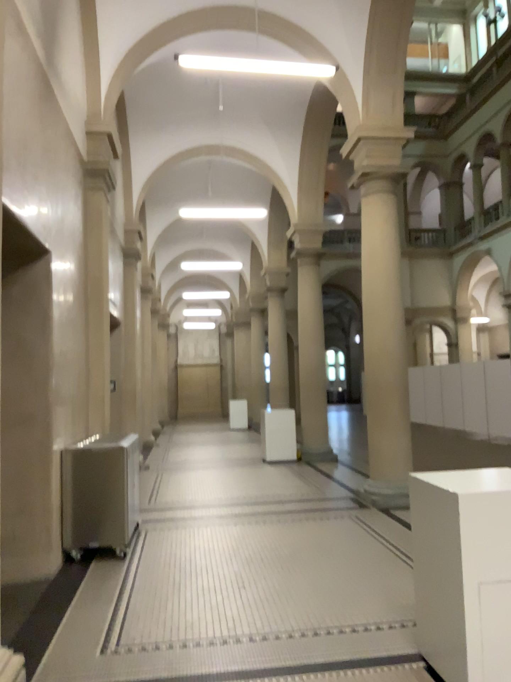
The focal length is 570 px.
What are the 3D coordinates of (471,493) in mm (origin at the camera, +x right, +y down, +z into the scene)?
(1019, 730, 2711)

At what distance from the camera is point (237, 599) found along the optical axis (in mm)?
4039

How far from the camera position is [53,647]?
336cm

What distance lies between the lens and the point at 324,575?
174 inches

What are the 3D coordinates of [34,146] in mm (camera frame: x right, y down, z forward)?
(-1519, -1317, 3906)

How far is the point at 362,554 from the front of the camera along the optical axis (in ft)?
16.1

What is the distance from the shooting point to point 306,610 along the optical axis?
3809 millimetres

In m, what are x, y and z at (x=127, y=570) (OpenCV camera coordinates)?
(-1.07, 1.92, 4.73)

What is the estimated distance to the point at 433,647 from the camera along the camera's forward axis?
2.89 meters

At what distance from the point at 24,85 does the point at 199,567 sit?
375 cm

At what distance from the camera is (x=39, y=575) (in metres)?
4.30

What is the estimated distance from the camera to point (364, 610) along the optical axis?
3760 mm

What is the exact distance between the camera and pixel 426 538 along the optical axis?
2.94m

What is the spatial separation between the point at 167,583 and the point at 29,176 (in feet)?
10.4
